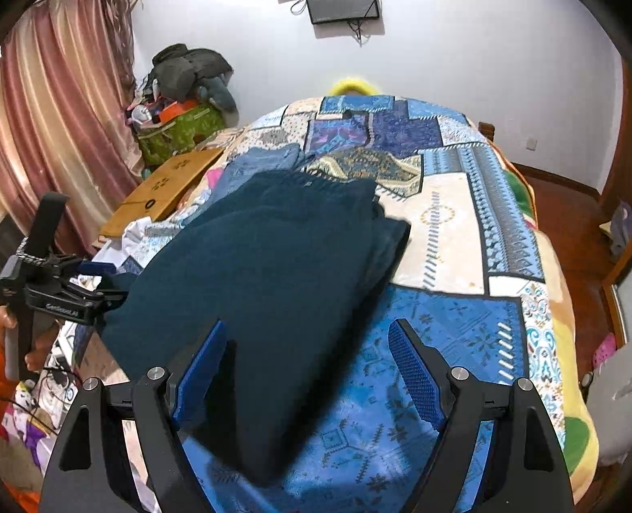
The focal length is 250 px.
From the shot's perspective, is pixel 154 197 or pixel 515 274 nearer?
pixel 515 274

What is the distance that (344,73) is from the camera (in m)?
1.221

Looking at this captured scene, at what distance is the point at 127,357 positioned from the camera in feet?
0.369

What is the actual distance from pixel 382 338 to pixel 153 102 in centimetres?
207.5

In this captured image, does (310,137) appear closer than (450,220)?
No

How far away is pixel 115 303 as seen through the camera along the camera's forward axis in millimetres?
169

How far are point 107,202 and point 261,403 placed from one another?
5.991 ft

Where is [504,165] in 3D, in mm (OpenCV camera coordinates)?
(394, -189, 385)

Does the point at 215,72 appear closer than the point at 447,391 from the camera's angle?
No

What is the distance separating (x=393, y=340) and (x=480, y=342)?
12.9 centimetres

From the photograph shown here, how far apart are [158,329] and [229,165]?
0.531 meters

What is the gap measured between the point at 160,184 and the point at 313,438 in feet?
3.034

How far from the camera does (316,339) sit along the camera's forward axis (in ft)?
0.418

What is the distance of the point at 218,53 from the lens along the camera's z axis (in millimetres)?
1212

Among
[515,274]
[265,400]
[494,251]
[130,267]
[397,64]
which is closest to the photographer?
[265,400]

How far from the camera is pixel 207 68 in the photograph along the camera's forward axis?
1.185 metres

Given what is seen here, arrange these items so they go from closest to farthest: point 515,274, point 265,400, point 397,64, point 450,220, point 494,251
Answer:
1. point 265,400
2. point 515,274
3. point 494,251
4. point 450,220
5. point 397,64

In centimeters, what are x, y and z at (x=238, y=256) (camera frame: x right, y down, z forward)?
(-5.2, 0.0, 16.5)

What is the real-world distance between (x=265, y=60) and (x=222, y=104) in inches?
17.41

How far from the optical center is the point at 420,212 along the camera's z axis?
35.6cm

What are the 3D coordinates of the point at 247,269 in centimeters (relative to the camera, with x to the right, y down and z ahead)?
(-4.4, 0.9, 15.7)

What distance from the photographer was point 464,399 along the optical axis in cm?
5.8

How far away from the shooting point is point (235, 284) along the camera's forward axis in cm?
15.0
